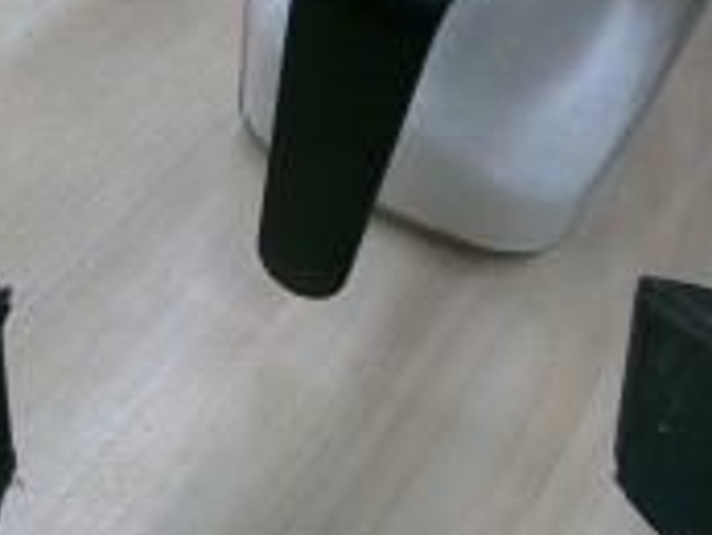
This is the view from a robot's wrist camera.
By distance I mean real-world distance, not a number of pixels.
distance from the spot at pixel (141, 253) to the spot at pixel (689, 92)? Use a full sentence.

In the real scene, the spot at pixel (141, 253) and the spot at pixel (689, 92) are separated by 5 inches, point to point.

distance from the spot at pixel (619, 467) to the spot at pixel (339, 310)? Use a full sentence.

In the real scene, the spot at pixel (619, 467) and the spot at pixel (339, 310) are separated by 3 inches, point to point.

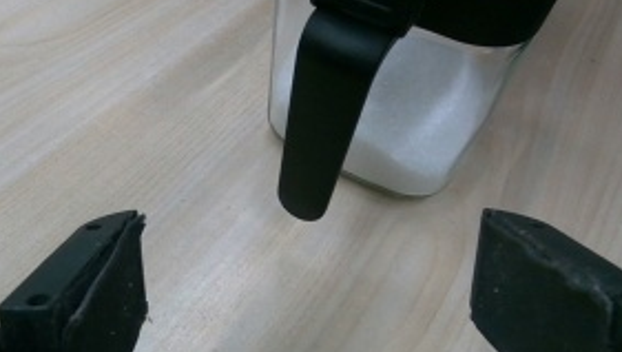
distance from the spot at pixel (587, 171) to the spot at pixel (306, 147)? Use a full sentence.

In the real scene, the spot at pixel (587, 171) and the spot at pixel (306, 147) are separated by 5 inches, point to point.

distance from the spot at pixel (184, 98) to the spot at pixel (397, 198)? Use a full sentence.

In the real scene, the spot at pixel (184, 98) and the spot at pixel (397, 198) are separated by 4 inches, point to point.

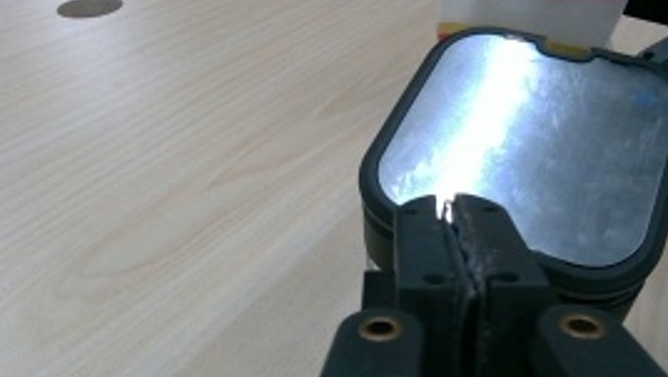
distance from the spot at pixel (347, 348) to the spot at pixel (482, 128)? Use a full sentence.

In the real scene, the spot at pixel (347, 348) and the spot at pixel (482, 128) are separated by 4 inches, point to point.

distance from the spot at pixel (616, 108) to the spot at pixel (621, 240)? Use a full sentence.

In the real scene, the spot at pixel (616, 108) and the spot at pixel (621, 240) are separated by 2 inches, point to point.

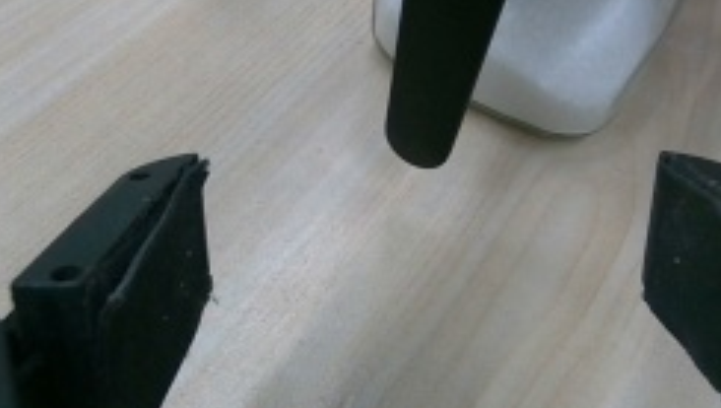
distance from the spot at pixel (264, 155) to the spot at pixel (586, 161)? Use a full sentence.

In the real scene, the spot at pixel (264, 155) and the spot at pixel (586, 161) are separated by 3 inches, point to point.

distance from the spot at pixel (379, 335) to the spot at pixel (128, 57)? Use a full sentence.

In the real scene, the spot at pixel (379, 335) and the spot at pixel (128, 57) are separated by 4 inches, point to point.

